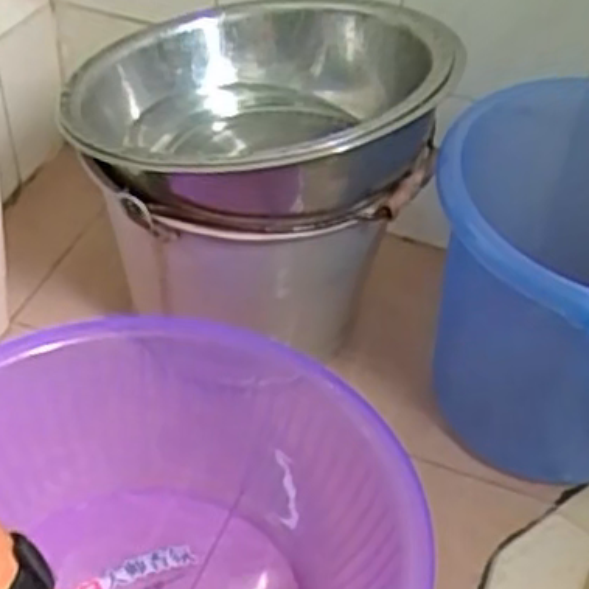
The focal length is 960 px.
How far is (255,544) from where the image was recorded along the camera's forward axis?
2.741 feet

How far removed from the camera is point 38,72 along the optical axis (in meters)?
1.09

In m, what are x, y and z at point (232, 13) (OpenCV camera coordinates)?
(-0.059, -0.272, 0.963)

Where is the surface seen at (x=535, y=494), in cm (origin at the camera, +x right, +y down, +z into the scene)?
(23.2, 19.3, 90.1)

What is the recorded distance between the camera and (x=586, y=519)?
89.3 cm

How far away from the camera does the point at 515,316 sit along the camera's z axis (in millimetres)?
816

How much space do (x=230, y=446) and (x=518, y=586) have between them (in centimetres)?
28.4

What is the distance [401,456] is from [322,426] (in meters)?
0.08

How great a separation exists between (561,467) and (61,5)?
736mm

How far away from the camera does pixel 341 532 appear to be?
0.79 m

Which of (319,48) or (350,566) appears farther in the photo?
(319,48)

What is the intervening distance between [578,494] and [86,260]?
63.2cm

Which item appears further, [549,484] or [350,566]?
[549,484]

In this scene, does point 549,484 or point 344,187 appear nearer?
point 344,187

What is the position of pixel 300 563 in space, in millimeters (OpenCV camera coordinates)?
(5, 230, 811)

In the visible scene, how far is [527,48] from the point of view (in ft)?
3.57

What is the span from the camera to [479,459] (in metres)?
0.93

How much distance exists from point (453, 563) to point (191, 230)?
1.230 ft

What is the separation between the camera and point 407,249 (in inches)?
42.74

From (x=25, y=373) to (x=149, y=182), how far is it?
0.692ft

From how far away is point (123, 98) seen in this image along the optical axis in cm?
86.9
